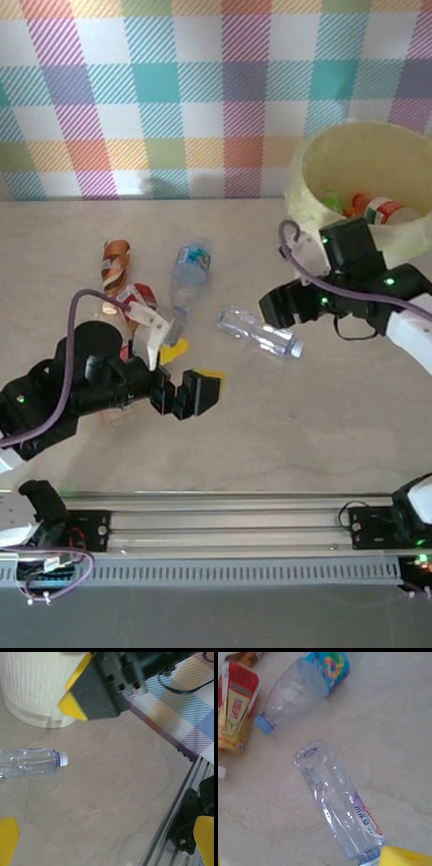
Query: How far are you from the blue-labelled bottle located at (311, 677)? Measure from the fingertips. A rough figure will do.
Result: 0.28 metres
